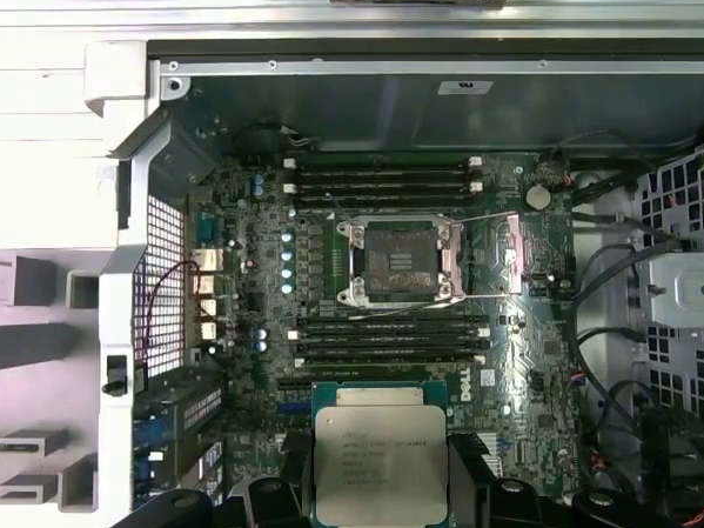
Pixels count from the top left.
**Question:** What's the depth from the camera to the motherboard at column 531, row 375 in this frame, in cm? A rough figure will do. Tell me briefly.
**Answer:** Close to 37 cm.

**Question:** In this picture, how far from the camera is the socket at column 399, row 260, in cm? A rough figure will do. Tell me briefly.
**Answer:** It's 38 cm away.

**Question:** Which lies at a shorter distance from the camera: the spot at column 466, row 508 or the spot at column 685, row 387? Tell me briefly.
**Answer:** The spot at column 466, row 508 is closest.

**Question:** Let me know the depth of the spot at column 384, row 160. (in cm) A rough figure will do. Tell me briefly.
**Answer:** I'd say 39 cm.

